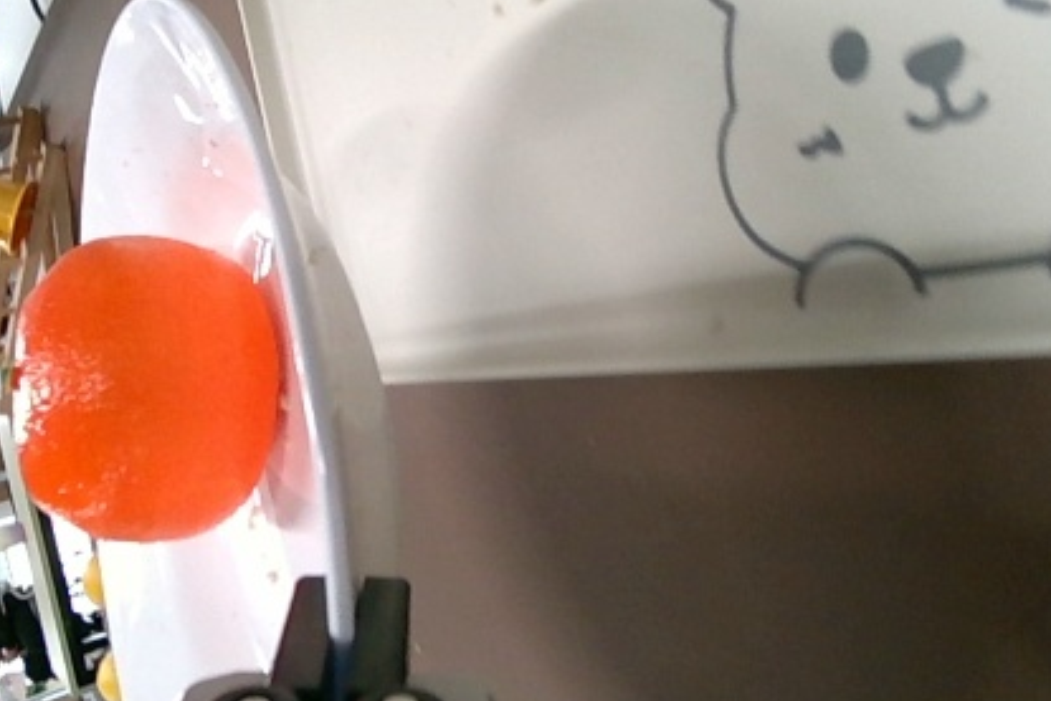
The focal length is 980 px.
To set a cup down right next to the orange at <148, 368>, which side of the image should it go on, left or right?
A) left
B) right
Answer:
A
From the middle of the image, which direction, right or left, should a sideways sweep go so that it reaches the border having never met the plate at <176, 165>?
A) right
B) left
Answer:
A
Should the operator aim the camera further left or right to push the orange at <148, 368> out of the frame sooner?
A) right
B) left
Answer:
A
